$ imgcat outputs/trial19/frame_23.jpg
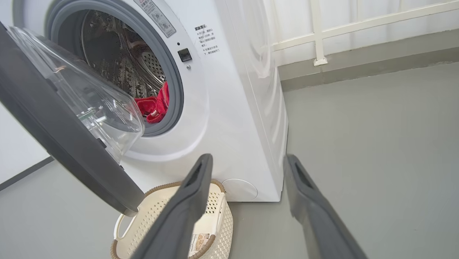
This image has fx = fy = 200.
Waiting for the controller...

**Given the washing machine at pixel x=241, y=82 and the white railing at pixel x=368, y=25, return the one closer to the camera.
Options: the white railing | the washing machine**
the washing machine

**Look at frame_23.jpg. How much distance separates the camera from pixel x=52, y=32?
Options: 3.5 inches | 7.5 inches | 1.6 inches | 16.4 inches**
16.4 inches

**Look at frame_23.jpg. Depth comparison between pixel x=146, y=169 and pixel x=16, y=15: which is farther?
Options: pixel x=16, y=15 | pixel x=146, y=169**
pixel x=146, y=169

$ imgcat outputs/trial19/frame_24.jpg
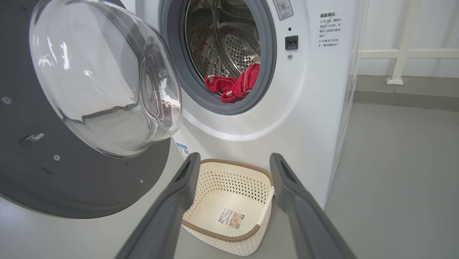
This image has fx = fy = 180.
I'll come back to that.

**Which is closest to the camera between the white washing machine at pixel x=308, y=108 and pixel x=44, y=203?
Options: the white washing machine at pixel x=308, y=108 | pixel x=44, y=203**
pixel x=44, y=203

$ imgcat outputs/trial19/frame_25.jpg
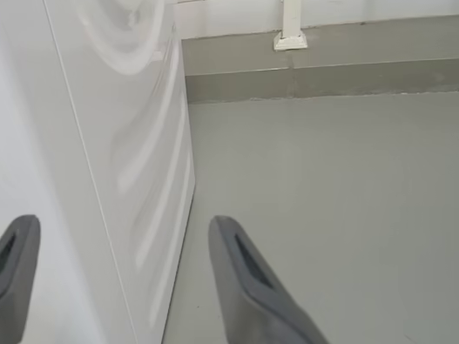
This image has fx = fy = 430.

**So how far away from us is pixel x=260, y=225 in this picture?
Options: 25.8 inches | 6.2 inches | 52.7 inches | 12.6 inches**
25.8 inches

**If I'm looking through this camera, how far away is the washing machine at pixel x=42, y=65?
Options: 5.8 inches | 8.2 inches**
8.2 inches

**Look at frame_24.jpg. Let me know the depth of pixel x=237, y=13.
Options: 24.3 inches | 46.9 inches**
24.3 inches

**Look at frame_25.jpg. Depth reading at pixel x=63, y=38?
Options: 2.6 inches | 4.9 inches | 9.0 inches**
9.0 inches

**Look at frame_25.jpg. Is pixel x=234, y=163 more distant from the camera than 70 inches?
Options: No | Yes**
No

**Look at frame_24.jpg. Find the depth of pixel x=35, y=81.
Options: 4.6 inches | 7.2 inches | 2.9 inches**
7.2 inches

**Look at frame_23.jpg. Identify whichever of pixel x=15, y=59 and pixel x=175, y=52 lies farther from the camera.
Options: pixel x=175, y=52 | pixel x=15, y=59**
pixel x=175, y=52

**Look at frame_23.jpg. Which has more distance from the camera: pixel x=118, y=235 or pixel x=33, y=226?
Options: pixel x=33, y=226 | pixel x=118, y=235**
pixel x=33, y=226

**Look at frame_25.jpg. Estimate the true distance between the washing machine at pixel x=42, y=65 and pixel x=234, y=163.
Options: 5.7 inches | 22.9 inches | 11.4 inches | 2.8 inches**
22.9 inches

